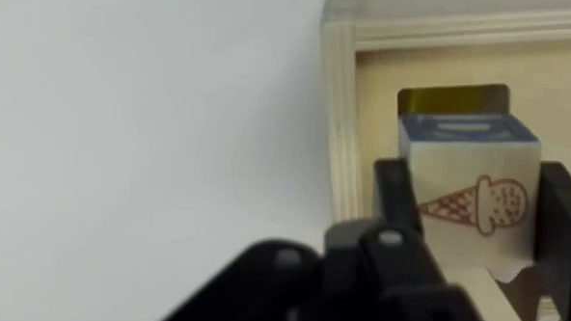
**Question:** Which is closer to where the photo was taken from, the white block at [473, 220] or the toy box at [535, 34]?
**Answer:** The white block

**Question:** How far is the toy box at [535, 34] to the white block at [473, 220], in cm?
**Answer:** 7.3 cm

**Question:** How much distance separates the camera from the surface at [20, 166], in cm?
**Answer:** 38.2 cm

